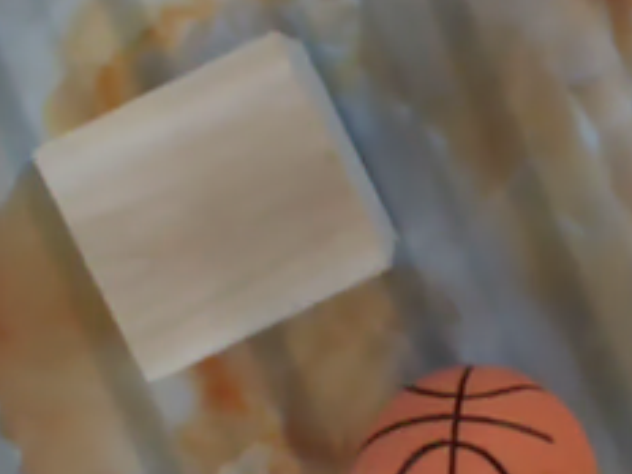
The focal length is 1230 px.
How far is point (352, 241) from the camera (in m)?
0.271
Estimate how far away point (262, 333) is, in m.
0.336
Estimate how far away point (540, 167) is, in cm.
33.0
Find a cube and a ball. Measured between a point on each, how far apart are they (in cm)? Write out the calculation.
Cube: pixel (216, 200), depth ~ 27.1 cm
Ball: pixel (469, 450), depth ~ 27.9 cm
Difference across the image ~ 8.0 cm
Depth difference = 27.9 - 27.1 = 0.8 cm
Straight-line distance = sqrt(difference across the image**2 + depth difference**2) = sqrt(8.0**2 + 0.8**2) = 8.0 cm
